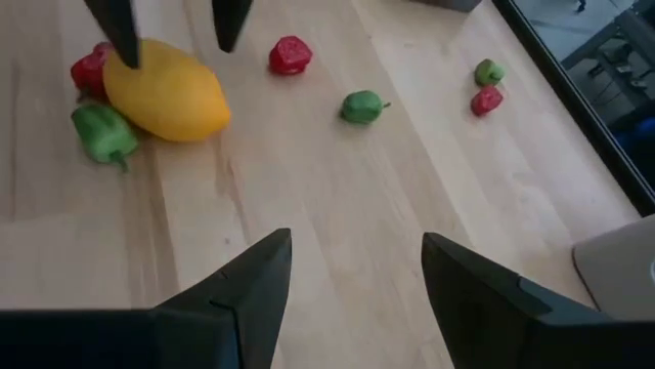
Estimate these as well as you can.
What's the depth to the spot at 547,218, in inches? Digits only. 13.9
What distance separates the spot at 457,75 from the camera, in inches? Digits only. 16.1
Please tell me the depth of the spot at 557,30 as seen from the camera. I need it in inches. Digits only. 95.5
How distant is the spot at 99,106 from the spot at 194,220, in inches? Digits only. 3.5
